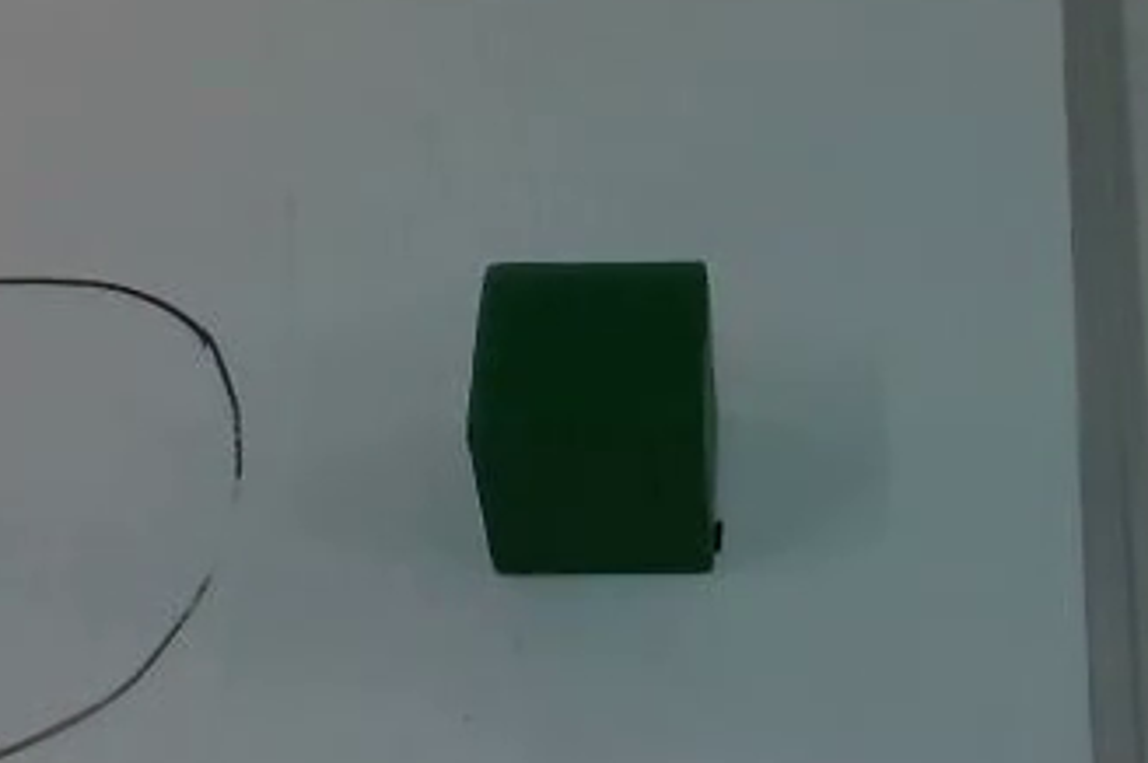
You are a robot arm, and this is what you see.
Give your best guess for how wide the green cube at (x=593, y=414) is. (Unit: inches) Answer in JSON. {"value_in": 2.0}
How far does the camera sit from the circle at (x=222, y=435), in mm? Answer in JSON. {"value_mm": 500}
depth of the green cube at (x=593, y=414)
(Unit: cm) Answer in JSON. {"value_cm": 43.0}
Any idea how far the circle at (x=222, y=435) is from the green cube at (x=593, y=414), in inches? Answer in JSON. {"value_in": 4.6}
